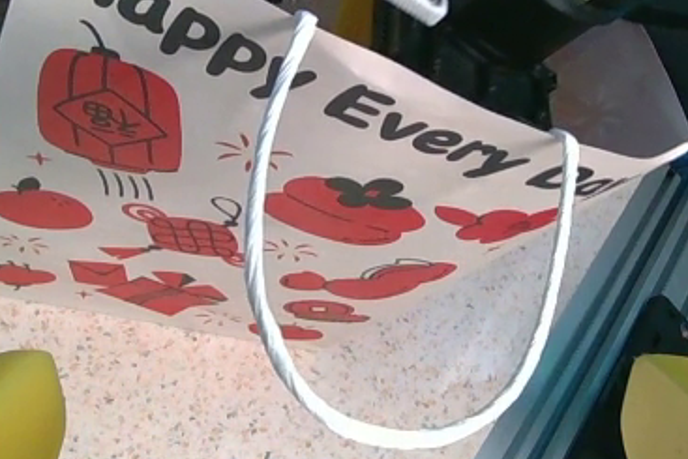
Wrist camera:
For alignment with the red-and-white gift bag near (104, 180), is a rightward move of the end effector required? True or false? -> False
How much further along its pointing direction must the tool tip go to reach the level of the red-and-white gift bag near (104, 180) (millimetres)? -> 149 mm
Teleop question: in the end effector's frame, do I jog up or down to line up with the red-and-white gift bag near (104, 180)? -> Down
